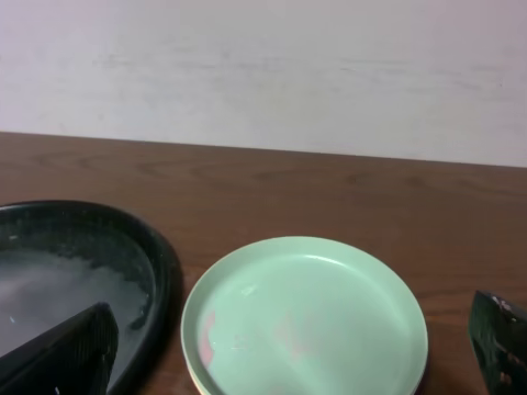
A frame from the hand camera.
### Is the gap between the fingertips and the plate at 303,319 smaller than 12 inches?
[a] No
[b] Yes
[b]

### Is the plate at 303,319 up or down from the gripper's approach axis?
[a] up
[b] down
[b]

